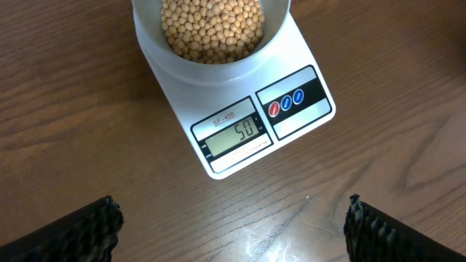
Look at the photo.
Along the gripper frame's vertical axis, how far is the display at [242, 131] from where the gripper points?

3.2 cm down

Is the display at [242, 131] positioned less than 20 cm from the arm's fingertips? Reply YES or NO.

YES

